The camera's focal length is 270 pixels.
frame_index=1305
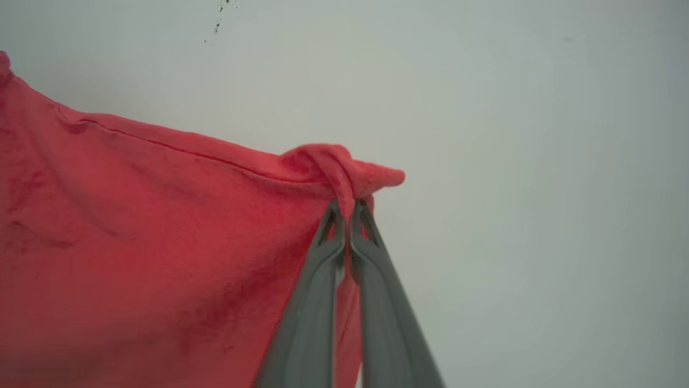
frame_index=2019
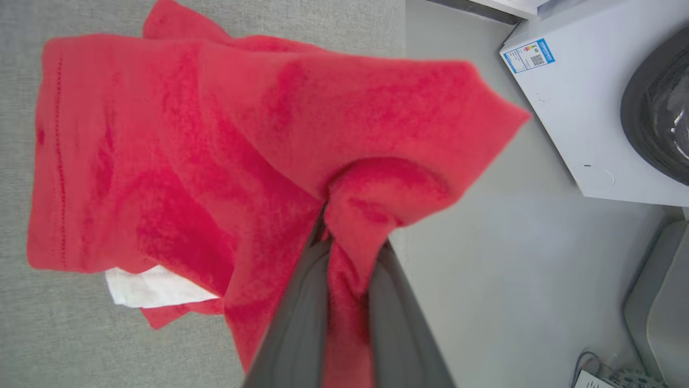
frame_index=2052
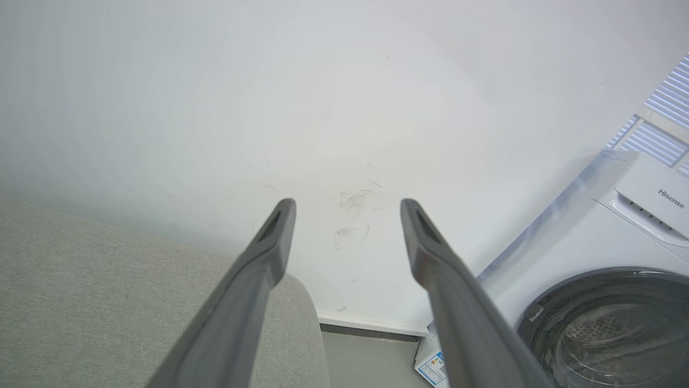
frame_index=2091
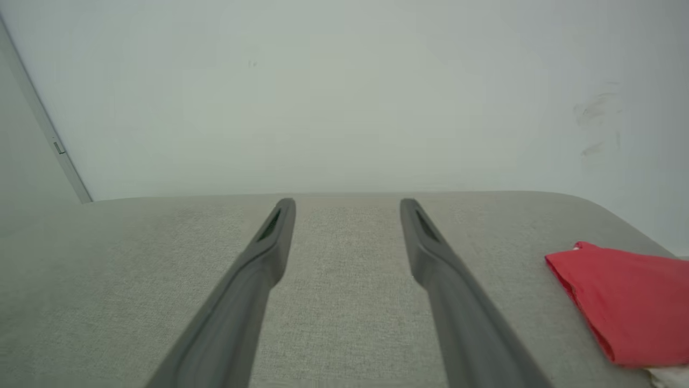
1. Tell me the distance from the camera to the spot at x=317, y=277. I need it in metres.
0.288 m
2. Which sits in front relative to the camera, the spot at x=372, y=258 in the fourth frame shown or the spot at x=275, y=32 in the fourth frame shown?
the spot at x=372, y=258 in the fourth frame shown
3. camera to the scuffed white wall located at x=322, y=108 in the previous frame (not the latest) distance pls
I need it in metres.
0.468 m
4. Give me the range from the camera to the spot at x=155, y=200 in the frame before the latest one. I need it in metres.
0.487 m
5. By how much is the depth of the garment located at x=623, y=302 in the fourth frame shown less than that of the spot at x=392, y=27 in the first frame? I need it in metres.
0.136 m
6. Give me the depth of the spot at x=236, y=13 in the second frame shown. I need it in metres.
0.169 m
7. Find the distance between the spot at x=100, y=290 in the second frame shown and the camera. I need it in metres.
0.151 m
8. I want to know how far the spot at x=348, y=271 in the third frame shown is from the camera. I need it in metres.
0.688 m
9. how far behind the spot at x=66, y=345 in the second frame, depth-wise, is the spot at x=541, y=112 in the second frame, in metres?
0.618 m
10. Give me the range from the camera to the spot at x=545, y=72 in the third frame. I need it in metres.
0.538 m
